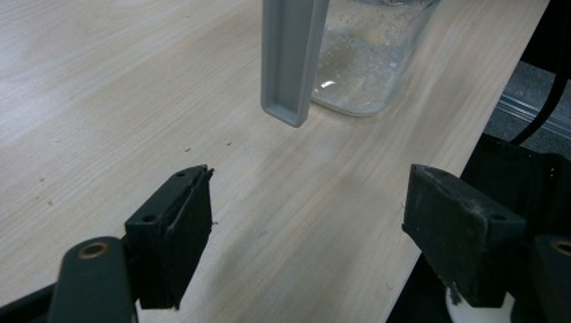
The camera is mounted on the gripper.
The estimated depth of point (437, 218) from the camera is 8.0 centimeters.
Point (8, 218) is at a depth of 12.6 centimeters.
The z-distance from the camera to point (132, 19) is 21.0 centimeters.
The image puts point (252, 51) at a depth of 19.5 centimeters.
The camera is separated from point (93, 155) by 14.6 centimeters.
